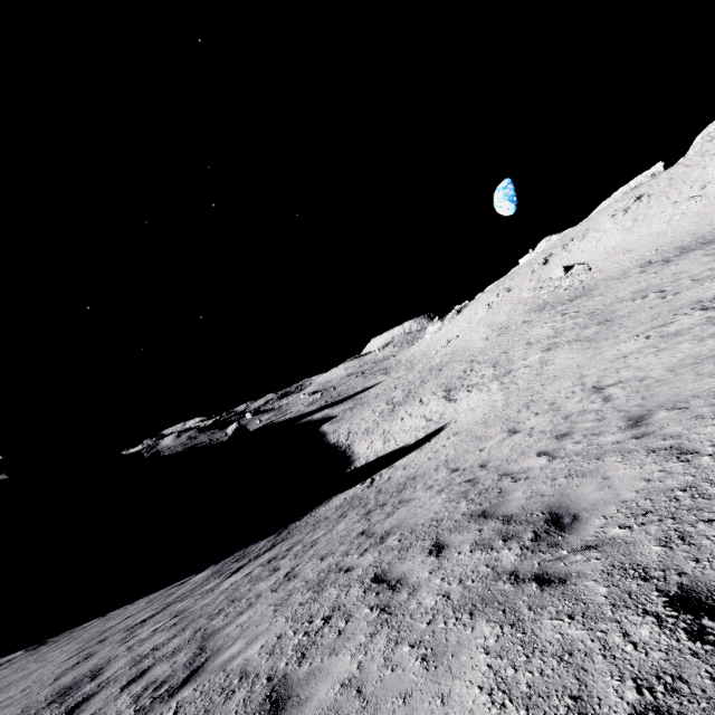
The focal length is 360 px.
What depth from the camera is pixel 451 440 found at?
63.3 feet

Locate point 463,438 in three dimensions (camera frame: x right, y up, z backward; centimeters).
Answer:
(535, -411, -1812)

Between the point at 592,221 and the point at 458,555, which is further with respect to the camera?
the point at 592,221

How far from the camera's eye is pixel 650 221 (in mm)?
44375

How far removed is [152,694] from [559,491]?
7.01 metres

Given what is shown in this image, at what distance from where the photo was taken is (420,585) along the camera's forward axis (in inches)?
190

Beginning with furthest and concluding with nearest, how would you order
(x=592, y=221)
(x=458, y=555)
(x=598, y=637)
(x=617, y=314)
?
(x=592, y=221), (x=617, y=314), (x=458, y=555), (x=598, y=637)

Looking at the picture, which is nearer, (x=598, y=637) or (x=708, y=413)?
(x=598, y=637)

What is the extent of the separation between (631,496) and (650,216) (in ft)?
185

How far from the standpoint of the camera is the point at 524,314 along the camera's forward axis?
48.7 meters

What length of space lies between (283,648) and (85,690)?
5.12m

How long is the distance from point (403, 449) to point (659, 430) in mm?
20422

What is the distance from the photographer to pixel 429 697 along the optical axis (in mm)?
2896

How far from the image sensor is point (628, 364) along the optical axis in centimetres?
1291

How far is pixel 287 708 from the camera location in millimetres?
3619

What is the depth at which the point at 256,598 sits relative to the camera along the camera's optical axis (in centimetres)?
801

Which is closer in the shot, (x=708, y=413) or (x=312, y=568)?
(x=708, y=413)

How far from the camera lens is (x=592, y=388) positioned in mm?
12664

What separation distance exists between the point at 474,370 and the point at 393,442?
12.2 metres

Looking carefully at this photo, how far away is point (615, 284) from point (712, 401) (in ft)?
115

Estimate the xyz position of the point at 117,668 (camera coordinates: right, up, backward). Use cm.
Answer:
(-490, -636, -731)

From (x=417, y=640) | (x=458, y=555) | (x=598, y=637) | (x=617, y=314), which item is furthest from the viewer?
(x=617, y=314)

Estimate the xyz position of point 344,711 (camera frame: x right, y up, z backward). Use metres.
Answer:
(-0.12, -3.17, -3.21)
